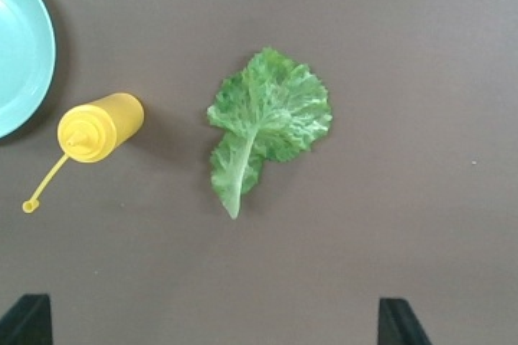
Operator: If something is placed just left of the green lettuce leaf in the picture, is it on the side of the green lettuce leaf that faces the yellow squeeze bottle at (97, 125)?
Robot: Yes
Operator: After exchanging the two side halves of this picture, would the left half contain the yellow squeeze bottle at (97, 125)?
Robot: No
